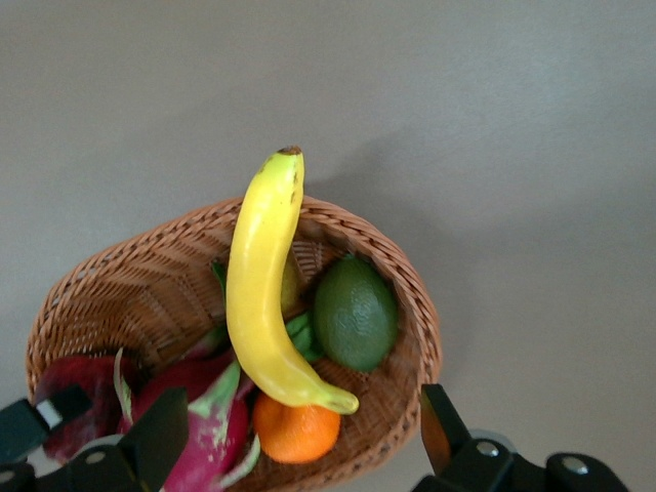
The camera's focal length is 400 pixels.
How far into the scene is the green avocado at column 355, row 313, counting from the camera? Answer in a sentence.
It's 28 cm away.
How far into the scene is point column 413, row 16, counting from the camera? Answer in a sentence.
It's 31 cm away.
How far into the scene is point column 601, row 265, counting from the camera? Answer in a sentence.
It's 33 cm away.
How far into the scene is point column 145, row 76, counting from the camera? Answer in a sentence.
It's 34 cm away.
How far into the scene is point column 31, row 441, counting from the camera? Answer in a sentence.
It's 25 cm away.
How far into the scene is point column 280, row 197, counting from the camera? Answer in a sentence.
It's 24 cm away.
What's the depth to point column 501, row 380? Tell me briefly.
Around 36 cm.
